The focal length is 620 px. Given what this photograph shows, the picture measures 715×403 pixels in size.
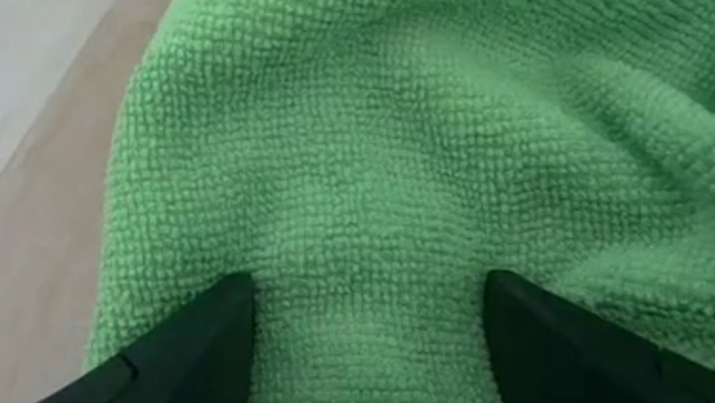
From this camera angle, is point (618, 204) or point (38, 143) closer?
point (618, 204)

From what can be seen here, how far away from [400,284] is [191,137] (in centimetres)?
4.4

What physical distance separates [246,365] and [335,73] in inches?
2.11

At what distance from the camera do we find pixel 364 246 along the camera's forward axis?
0.10 meters

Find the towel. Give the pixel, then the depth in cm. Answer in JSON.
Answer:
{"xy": [501, 116], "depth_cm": 10.9}

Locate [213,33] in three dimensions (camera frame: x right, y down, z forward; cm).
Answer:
(-2.5, -2.9, 10.4)

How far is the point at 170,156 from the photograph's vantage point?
0.10 m

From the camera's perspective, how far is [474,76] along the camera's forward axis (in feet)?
0.37

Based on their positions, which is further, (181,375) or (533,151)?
(533,151)

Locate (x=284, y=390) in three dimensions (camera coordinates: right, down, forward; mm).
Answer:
(-12, 32, 103)

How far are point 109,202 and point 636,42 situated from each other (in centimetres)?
10.0

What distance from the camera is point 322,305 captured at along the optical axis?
0.10m

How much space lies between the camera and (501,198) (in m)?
0.11

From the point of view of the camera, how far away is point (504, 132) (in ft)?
0.36

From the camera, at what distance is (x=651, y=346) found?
0.08 meters

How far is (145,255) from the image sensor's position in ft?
0.33

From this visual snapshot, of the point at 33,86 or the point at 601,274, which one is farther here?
the point at 33,86
